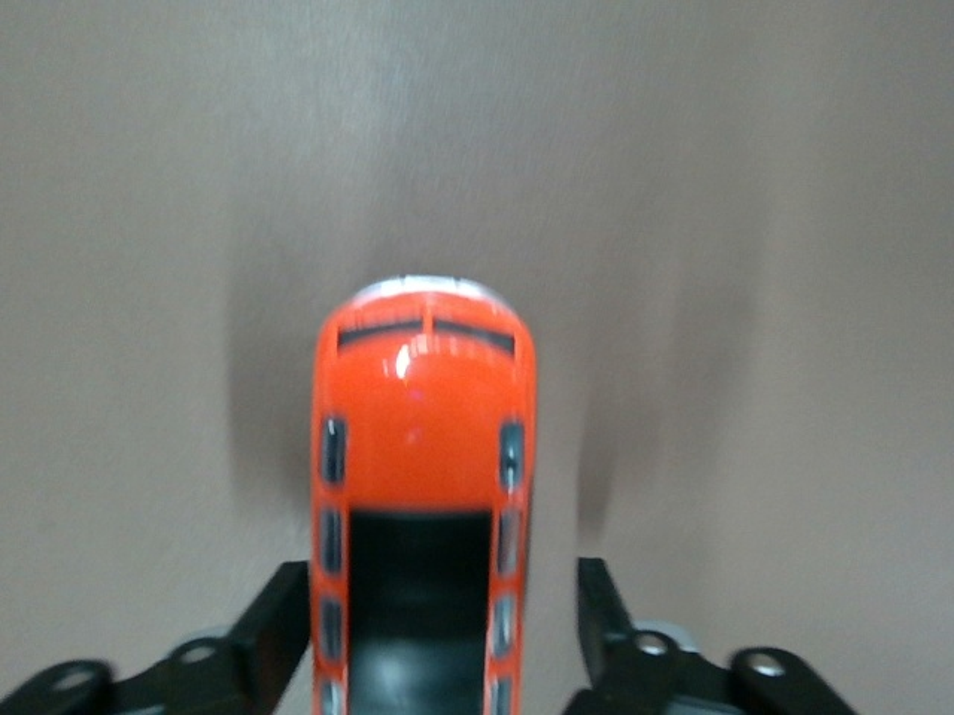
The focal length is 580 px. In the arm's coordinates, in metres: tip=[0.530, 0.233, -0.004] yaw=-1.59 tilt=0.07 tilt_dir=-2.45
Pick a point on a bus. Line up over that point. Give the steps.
Bus: pixel (425, 432)
Where the gripper would land: (445, 582)
Gap right in the image ≈ -0.002 m
Gap up in the image ≈ 0.054 m
Image right, in the arm's axes = (cos(yaw), sin(yaw)) = (cos(-1.59), sin(-1.59)) = (-0.019, -1.000)
Image up, in the arm's axes = (-sin(yaw), cos(yaw)) = (1.000, -0.019)
Move = gap right × image right + gap up × image up = -0.002 × (-0.019, -1.000) + 0.054 × (1.000, -0.019) = (0.054, 0.001) m
Goal = tip + move = (0.530, 0.233) + (0.054, 0.001) = (0.584, 0.234) m
Distance to move = √(0.054² + 0.001²) = 0.054 m
Lined up already (within 0.02 m)? 0.054 ≥ 0.02, so no
